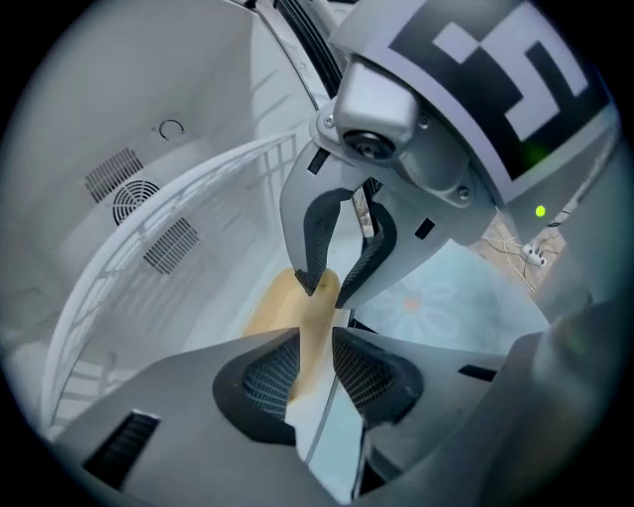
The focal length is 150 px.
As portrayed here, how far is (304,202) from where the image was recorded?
0.350ft

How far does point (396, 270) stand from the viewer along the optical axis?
0.105m

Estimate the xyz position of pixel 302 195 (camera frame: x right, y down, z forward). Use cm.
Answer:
(-1.0, -4.2, 10.5)

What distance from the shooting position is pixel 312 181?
3.97 inches

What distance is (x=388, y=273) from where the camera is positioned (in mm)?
108

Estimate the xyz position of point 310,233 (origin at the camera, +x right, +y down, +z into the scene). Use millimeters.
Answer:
(-5, -16, 119)

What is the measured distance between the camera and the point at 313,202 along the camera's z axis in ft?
0.347

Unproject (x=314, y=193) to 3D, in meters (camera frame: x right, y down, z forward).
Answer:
(-0.001, -0.043, 0.103)

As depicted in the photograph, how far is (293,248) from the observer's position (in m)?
0.127

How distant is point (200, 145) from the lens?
19.9 cm

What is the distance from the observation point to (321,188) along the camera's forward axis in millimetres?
101

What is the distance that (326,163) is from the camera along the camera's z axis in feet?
0.312
